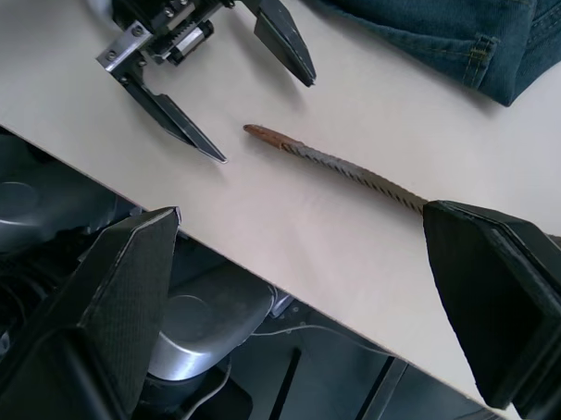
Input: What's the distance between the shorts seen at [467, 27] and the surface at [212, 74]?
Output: ~17.6 centimetres
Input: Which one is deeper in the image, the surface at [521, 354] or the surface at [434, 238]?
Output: the surface at [434, 238]
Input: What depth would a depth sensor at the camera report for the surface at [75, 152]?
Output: ~27.7 centimetres
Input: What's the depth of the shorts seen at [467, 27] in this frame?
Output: ~22.9 centimetres
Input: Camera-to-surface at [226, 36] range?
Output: ~26.7 centimetres
